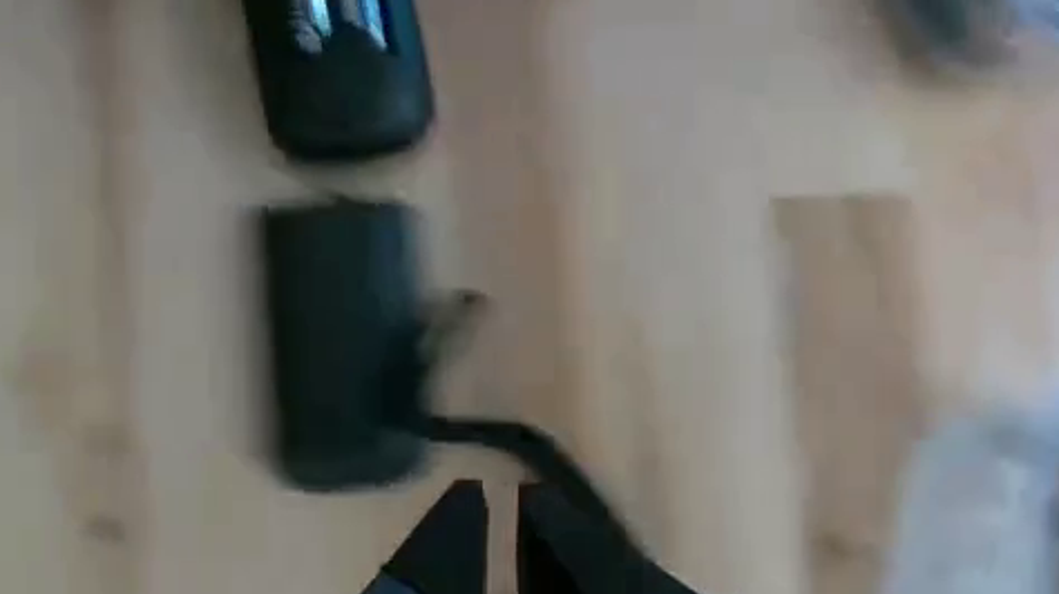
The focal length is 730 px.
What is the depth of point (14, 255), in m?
0.170
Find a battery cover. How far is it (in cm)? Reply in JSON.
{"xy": [340, 371], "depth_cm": 17.7}
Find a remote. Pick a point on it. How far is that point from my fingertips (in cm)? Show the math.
Where the fingertips would meet: at (514, 517), depth ≈ 10.9 cm
Remote: at (336, 70), depth ≈ 17.6 cm
Forward = object depth - fingertip depth = 17.6 - 10.9 = 6.7 cm
Right of the fingertips ≈ -3.7 cm
Down from the fingertips ≈ -9.7 cm
Total distance = sqrt(forward^2 + right^2 + down^2) = sqrt(6.7^2 + (-3.7)^2 + (-9.7)^2) = 12.4 cm
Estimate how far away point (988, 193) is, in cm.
20.3
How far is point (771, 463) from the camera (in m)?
0.191
